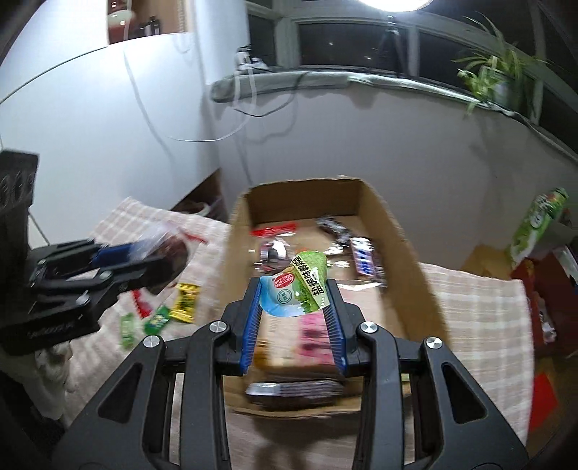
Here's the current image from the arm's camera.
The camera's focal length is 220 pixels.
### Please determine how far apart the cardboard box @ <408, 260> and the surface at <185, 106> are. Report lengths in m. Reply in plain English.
The segment joining the cardboard box @ <408, 260> and the surface at <185, 106> has a length of 0.692 meters.

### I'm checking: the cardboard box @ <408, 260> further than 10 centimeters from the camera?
Yes

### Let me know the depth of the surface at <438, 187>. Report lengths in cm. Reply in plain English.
From where the picture was taken, the surface at <438, 187> is about 52.0 centimeters away.

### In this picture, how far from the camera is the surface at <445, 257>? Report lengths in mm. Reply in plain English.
The camera sees the surface at <445, 257> at a depth of 647 millimeters.

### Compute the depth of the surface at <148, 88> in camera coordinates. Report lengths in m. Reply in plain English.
From the viewpoint of this photo, the surface at <148, 88> is 0.410 meters away.

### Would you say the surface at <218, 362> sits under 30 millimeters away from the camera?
No

